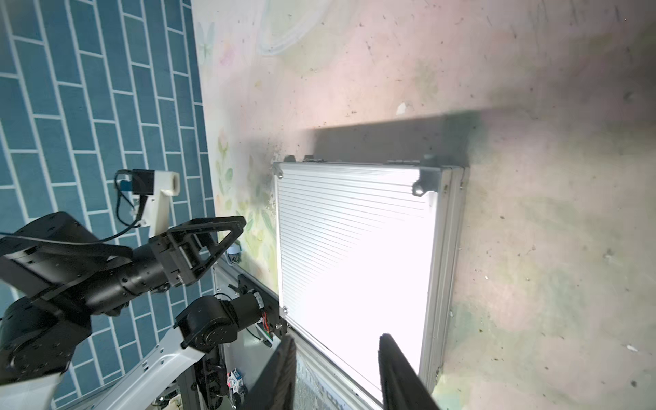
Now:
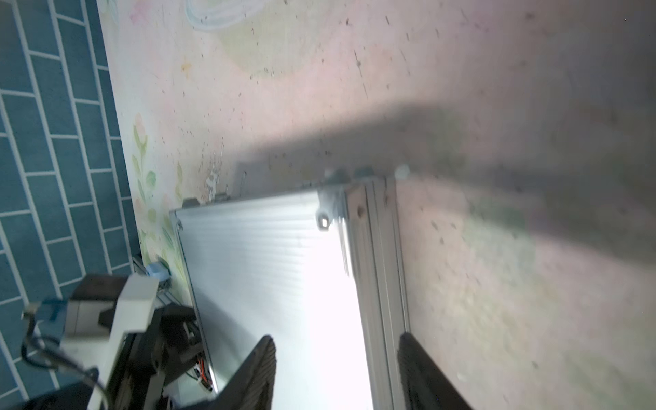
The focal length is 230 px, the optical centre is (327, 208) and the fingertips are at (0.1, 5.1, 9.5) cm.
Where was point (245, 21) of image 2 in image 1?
[297, 42]
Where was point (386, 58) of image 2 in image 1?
[385, 39]
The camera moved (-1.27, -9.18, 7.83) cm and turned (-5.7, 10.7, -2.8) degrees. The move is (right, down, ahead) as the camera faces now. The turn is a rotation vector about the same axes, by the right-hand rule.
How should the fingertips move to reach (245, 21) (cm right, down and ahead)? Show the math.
Same point in image 1: (297, 42)
Lens distortion: small, but non-square pixels can throw off triangulation
Estimated depth ≈ 20.6 cm
Right of the camera ≈ -7.4 cm
Down from the camera ≈ -15.7 cm
From the fingertips = (right, down, depth) − fingertips = (-7.4, -15.7, 20.6) − (0.1, 5.1, 9.5) = (-7.5, -20.8, 11.1) cm
Between the fingers? no
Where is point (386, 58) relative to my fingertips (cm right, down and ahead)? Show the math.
Same point in image 1: (385, 39)
Lens distortion: small, but non-square pixels can throw off triangulation
Estimated depth ≈ 14.5 cm
Right of the camera ≈ 3.7 cm
Down from the camera ≈ -8.8 cm
From the fingertips = (right, down, depth) − fingertips = (3.7, -8.8, 14.5) − (0.1, 5.1, 9.5) = (3.6, -13.9, 5.0) cm
Between the fingers? no
